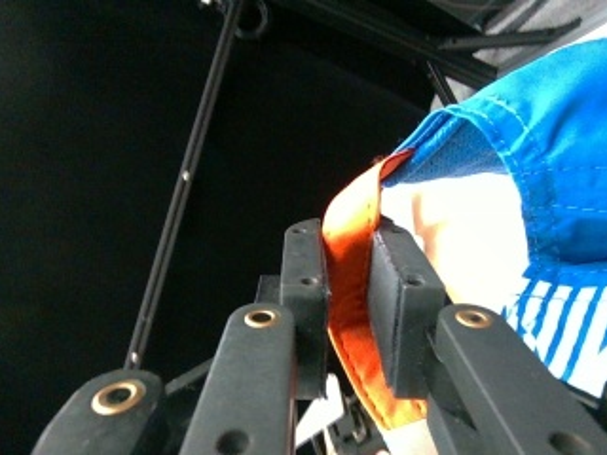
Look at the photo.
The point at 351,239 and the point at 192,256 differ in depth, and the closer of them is the point at 351,239.
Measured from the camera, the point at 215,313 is 4.3 ft away.
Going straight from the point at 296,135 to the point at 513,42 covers 2.7 ft.
